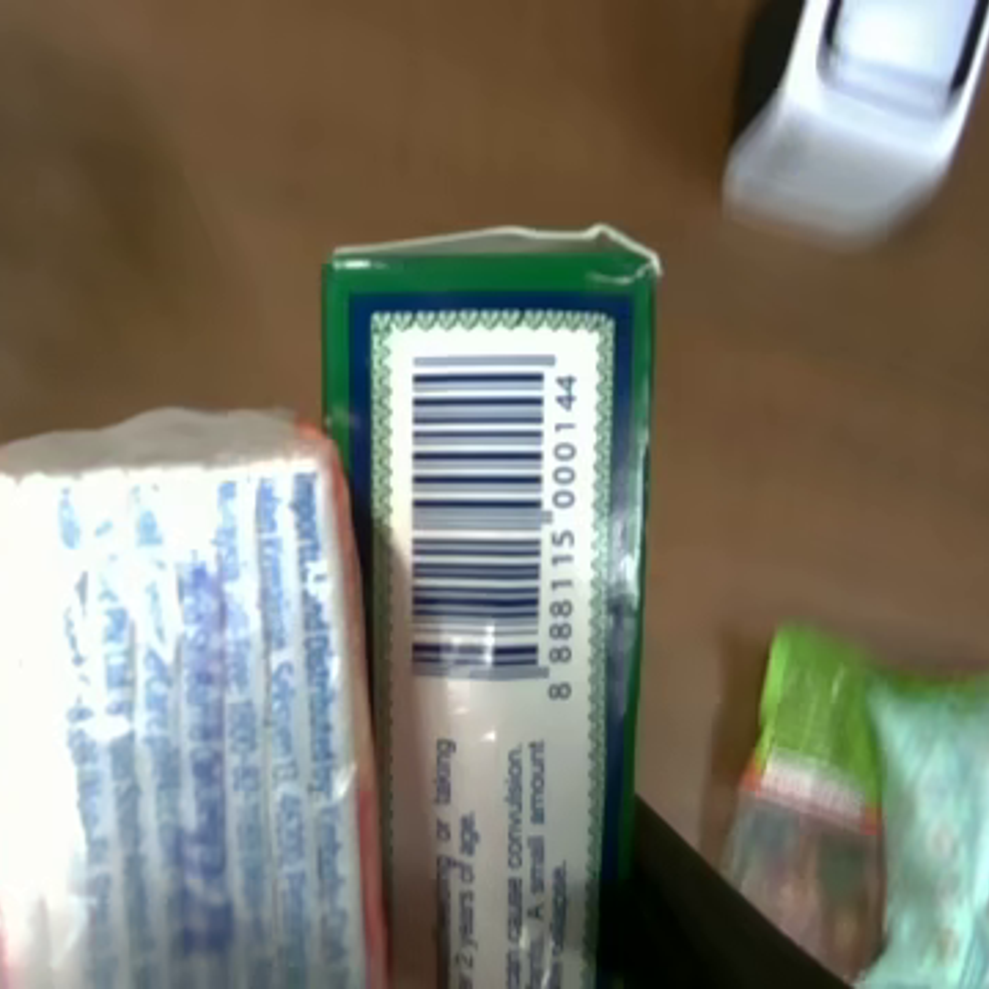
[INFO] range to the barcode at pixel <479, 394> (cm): 6.6
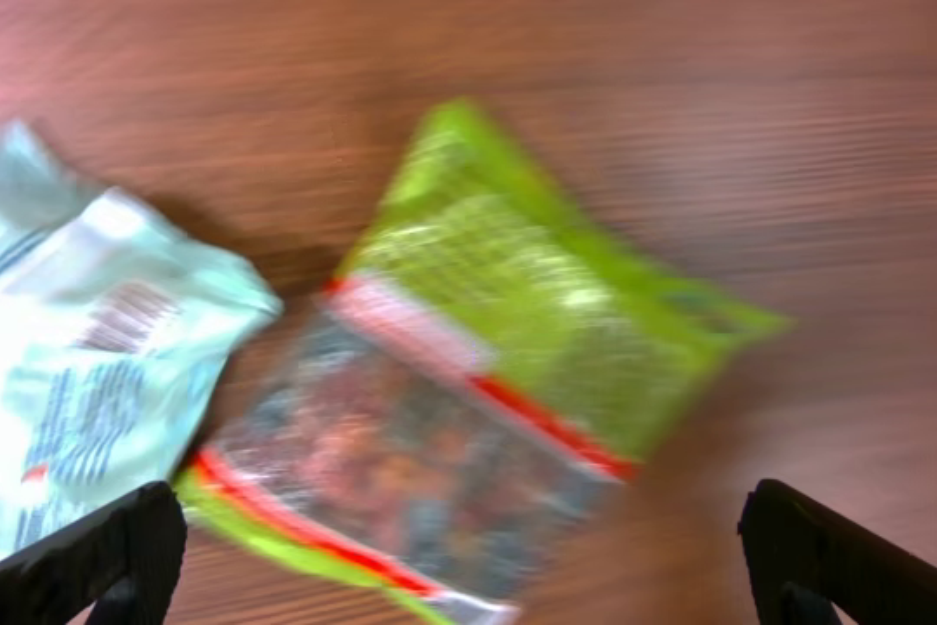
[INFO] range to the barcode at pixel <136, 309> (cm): 14.5
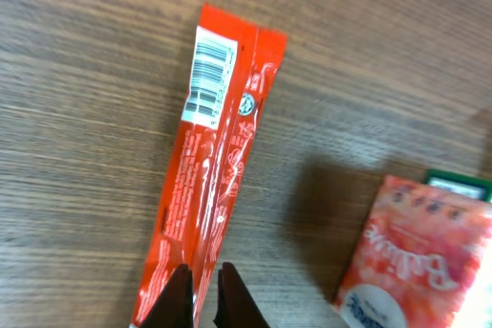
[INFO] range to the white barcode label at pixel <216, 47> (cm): 10.4
